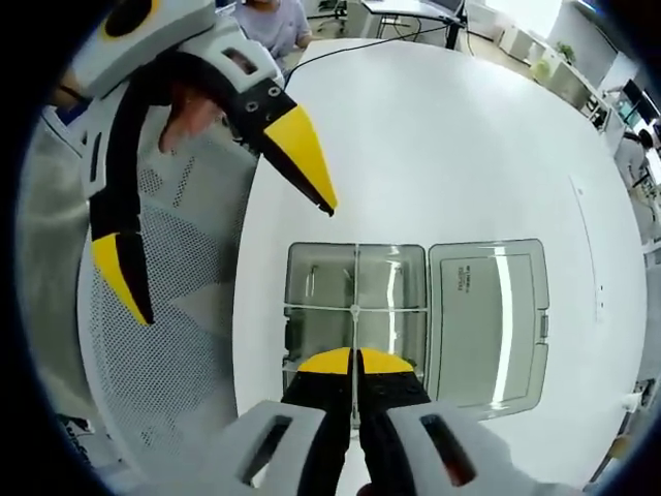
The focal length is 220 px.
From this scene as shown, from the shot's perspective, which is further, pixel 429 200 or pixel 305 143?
pixel 429 200

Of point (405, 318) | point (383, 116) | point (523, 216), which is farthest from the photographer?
point (383, 116)

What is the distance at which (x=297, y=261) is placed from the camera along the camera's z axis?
188 millimetres

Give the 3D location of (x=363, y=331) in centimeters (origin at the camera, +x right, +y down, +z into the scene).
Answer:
(1.6, 7.7, 20.3)

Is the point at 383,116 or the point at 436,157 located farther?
the point at 383,116

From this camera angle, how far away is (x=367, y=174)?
0.253m

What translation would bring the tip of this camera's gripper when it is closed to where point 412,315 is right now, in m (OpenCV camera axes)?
(0.052, 0.006, 0.068)

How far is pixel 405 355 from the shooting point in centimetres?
19.2

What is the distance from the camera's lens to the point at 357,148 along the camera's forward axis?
26.5 cm

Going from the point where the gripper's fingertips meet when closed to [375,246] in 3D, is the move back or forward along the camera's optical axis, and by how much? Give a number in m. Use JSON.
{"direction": "forward", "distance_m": 0.052}

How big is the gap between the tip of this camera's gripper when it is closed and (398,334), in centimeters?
8.6

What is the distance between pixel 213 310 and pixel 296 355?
5.22 inches

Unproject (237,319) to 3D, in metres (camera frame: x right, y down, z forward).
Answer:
(-0.123, 0.076, 0.214)

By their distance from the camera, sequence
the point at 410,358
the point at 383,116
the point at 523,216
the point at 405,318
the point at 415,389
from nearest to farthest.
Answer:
the point at 415,389 → the point at 410,358 → the point at 405,318 → the point at 523,216 → the point at 383,116

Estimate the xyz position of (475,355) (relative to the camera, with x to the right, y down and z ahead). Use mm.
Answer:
(112, 91, 150)

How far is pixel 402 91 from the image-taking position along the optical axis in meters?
0.301

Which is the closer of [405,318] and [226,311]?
[405,318]

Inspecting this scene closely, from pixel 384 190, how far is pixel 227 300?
0.236m

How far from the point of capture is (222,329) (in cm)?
22.7

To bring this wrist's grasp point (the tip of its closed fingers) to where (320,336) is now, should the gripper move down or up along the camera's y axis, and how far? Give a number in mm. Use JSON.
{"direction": "down", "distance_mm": 28}

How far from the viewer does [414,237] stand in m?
0.229

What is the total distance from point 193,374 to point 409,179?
35.2 centimetres

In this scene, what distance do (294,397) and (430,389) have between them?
0.137 metres

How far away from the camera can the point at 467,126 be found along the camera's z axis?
0.274m

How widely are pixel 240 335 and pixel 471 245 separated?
25.2cm

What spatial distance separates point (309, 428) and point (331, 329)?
162mm

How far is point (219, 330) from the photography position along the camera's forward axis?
0.224 m
